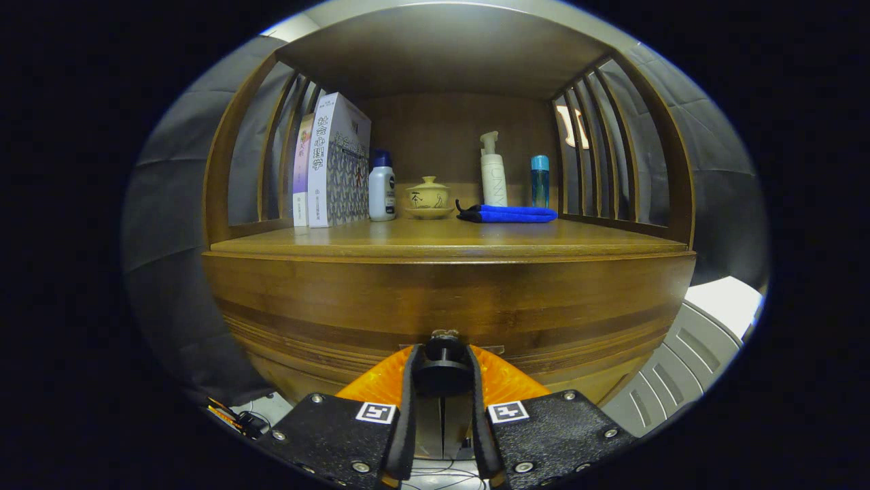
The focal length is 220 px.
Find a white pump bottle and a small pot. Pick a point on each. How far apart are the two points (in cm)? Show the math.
White pump bottle: at (491, 160), depth: about 36.9 cm
Small pot: at (427, 194), depth: about 34.7 cm
Difference in the image plane: about 14.3 cm
Depth difference = 36.9 - 34.7 = 2.2 cm
Total distance = sqrt(difference in the image plane^2 + depth difference^2) = sqrt(14.3^2 + 2.2^2) = 14.5 cm
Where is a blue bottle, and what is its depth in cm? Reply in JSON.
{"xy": [539, 160], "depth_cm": 34.8}
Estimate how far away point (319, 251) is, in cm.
13.9
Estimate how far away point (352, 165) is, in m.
0.327
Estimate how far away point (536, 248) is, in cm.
13.3
